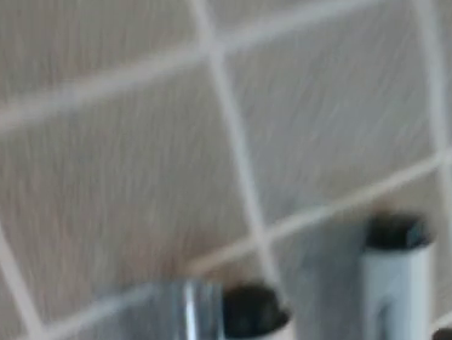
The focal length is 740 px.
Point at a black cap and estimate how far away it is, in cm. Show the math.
Position in the image: (255, 315)
Opposite edges: (224, 312), (286, 312)
Apparent size = 286 - 224 = 62 px
Real size: about 1.4 cm
Depth = focal length * real size / apparent size = 740 * 1.4 / 62 = 16.7 cm
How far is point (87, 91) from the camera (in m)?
0.152
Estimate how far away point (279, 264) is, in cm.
17.8
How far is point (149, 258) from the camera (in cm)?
16.5
